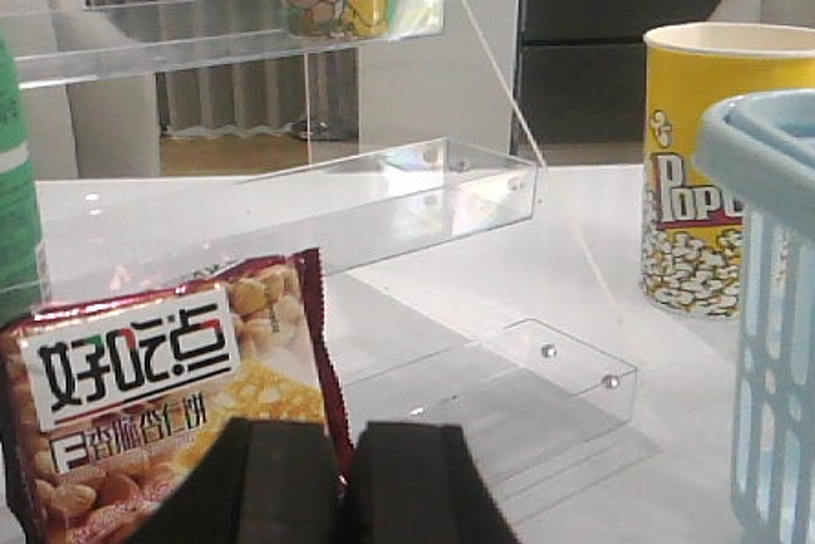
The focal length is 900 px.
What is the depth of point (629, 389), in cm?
49.2
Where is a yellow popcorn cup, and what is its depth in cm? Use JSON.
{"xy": [700, 65], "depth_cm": 53.7}
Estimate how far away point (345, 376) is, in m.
0.541
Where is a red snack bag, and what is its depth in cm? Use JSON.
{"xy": [110, 394], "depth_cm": 32.9}
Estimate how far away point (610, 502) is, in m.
0.426
